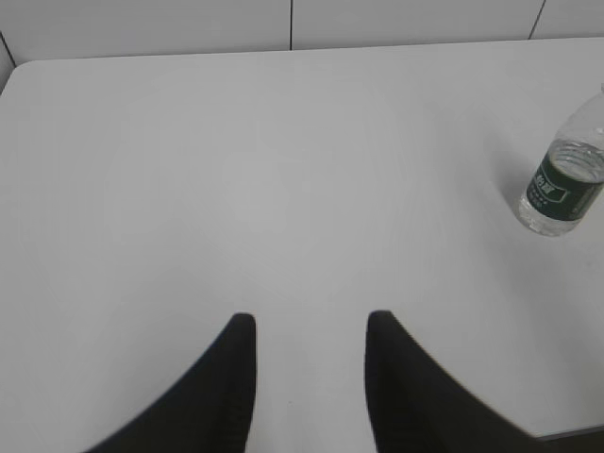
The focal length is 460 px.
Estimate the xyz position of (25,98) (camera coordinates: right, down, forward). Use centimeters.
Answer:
(-33.6, -13.9, 56.4)

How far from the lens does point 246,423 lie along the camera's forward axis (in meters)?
0.103

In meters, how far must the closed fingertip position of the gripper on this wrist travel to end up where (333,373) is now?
0.244

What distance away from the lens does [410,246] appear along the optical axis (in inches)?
16.79

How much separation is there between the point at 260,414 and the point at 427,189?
27.3 cm

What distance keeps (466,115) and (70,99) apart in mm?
478

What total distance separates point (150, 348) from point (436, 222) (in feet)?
0.910

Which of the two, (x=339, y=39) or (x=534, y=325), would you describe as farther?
(x=339, y=39)

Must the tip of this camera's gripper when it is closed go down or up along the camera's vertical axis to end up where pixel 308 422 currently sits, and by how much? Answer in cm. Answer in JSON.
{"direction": "down", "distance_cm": 11.2}

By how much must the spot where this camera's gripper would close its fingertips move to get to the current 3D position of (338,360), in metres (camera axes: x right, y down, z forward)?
(0.023, 0.080, 0.233)

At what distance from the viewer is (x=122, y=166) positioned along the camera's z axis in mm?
490

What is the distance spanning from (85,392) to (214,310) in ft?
0.350

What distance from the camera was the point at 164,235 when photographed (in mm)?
430

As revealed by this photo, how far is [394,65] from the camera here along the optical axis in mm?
629

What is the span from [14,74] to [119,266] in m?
0.365

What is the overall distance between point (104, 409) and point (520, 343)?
12.31 inches

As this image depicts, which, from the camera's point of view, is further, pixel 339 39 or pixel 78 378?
pixel 339 39

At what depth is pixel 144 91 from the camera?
58.2cm

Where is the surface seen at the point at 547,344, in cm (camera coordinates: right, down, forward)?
(18.9, 10.2, 36.4)

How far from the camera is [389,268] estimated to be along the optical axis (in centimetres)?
40.9

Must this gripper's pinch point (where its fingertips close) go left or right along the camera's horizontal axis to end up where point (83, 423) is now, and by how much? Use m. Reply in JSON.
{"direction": "left", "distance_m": 0.154}

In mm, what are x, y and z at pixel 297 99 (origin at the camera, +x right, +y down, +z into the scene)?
(-9, -142, 576)

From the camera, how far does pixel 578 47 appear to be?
0.666 metres

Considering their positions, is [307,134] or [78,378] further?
[307,134]

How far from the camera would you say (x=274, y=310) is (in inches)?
14.96
